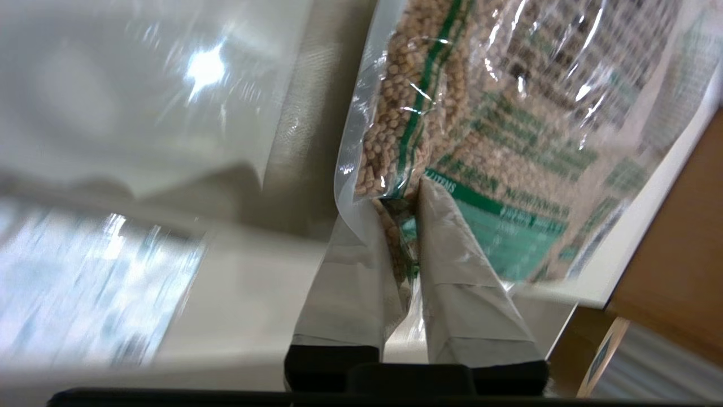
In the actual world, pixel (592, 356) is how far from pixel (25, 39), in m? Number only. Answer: 1.197
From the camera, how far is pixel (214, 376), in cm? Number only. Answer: 32.8
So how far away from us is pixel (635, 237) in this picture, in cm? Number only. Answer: 56.1
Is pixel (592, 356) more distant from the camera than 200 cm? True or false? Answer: False
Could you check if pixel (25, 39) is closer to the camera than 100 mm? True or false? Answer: False
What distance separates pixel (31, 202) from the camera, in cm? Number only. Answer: 19.2
